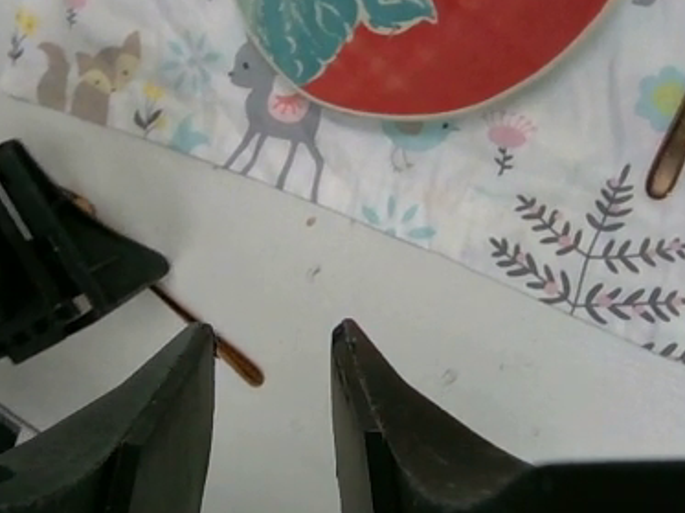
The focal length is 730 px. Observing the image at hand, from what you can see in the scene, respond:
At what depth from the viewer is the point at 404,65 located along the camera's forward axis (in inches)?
13.75

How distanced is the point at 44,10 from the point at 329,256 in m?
0.266

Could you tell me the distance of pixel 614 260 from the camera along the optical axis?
1.068 ft

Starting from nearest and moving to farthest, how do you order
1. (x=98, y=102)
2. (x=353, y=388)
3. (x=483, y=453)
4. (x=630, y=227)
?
(x=483, y=453) → (x=353, y=388) → (x=630, y=227) → (x=98, y=102)

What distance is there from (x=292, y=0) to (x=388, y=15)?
0.054 m

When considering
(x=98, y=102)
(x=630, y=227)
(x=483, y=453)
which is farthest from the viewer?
(x=98, y=102)

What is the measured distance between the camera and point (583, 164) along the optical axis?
328 mm

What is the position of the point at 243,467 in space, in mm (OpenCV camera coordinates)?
(-58, 123, 422)

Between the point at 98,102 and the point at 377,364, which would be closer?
the point at 377,364

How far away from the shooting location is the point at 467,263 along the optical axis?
0.355 meters

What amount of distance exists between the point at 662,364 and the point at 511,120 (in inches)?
4.96

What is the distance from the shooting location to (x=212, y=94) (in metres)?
0.415

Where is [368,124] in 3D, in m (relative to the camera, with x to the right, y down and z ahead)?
(0.013, -0.068, 0.373)

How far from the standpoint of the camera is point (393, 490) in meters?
0.069

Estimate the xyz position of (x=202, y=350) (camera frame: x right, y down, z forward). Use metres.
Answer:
(-0.025, 0.017, 0.128)

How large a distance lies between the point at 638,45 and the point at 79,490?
0.313 meters

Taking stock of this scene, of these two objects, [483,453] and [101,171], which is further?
[101,171]

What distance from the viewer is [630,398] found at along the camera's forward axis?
328 millimetres

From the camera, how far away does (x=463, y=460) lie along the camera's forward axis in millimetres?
79

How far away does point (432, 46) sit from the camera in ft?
1.132

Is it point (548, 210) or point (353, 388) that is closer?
point (353, 388)

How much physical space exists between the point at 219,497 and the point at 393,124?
0.240 metres

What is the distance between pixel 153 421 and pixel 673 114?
286mm
